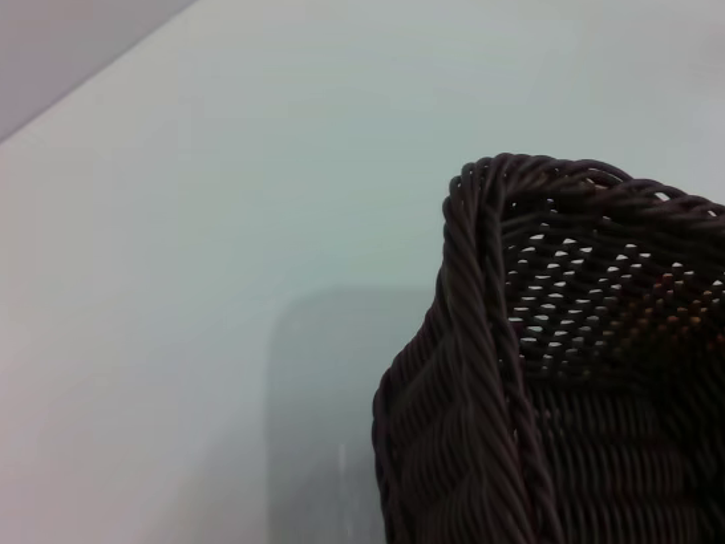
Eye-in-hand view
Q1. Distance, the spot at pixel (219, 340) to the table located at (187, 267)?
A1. 1.6 in

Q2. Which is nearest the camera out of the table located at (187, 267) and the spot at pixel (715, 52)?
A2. The table located at (187, 267)

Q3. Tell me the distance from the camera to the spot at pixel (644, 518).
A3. 13.2 in

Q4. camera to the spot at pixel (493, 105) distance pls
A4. 18.2 in

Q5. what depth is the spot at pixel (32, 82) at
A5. 15.4 in

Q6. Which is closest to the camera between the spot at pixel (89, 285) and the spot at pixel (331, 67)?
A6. The spot at pixel (89, 285)

